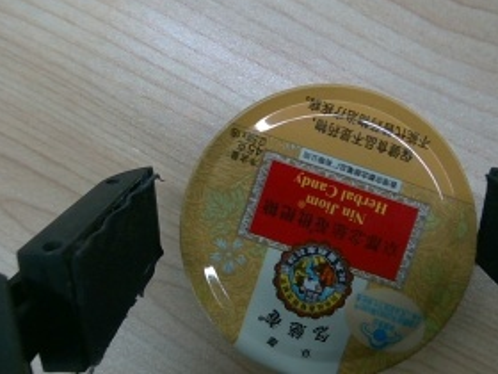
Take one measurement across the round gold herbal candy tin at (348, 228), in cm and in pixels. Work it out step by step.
Actual span ≈ 6.2 cm
Edge pixels: (182, 228), (473, 228)
Span in the image = 473 - 182 = 291 px
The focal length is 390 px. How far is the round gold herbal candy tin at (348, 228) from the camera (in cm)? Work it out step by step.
Distance = focal length * actual span / span in the image = 390 * 6.2 / 291 = 8.3 cm
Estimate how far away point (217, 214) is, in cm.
8.1
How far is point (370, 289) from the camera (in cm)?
8.0
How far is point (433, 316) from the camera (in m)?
0.080
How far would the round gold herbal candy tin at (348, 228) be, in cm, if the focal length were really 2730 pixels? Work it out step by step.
Distance = focal length * actual span / span in the image = 2730 * 6.2 / 291 = 58.2 cm
